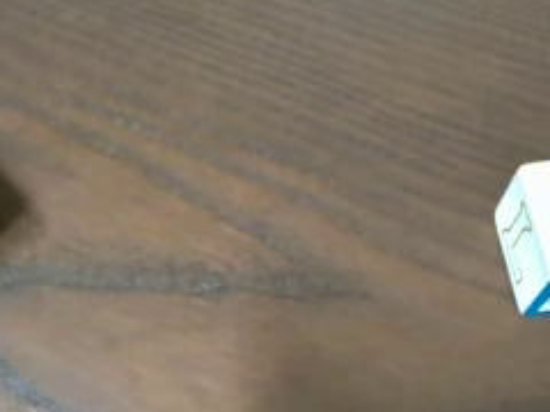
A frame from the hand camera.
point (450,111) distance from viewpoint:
22.0 centimeters
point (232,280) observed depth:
19.8 centimeters
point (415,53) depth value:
23.0 centimeters
